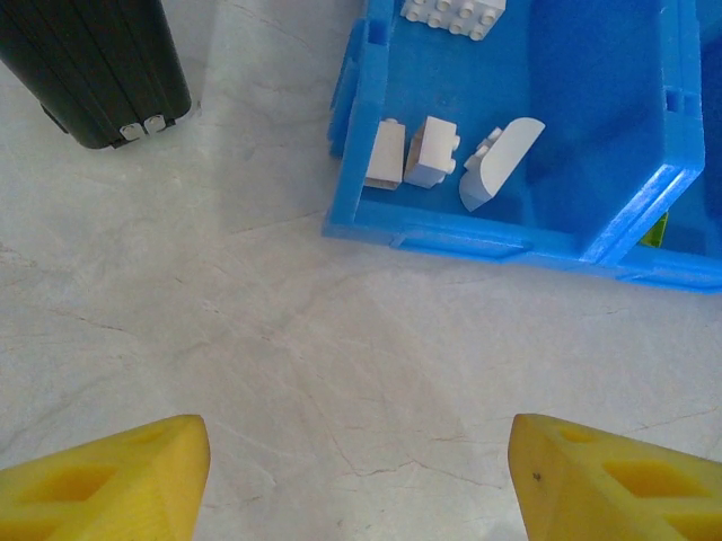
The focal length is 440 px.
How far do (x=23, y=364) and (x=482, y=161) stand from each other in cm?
27.9

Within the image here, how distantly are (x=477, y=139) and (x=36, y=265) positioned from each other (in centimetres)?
28.0

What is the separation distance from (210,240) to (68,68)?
11.1 centimetres

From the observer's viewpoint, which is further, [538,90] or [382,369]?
[538,90]

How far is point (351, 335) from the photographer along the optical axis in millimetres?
270

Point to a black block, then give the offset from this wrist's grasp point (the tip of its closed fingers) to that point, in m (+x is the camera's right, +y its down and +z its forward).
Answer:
[102,68], offset (-0.107, -0.121, 0.092)

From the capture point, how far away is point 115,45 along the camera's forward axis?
17.7 centimetres

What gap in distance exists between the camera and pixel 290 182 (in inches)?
10.91

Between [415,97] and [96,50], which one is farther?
[415,97]

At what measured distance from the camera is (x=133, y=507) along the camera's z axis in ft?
0.210

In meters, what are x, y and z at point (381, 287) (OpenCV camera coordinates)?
(0.017, 0.010, 0.278)

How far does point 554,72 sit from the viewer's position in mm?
290

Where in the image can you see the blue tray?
[496,242]

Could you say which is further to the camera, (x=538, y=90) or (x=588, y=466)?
(x=538, y=90)

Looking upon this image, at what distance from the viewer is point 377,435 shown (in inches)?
10.35

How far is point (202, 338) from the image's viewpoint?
0.252 m

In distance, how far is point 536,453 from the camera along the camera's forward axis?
0.264 feet

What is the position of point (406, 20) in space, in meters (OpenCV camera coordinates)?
(0.036, -0.175, 0.306)

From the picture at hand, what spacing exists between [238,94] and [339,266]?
0.127 metres
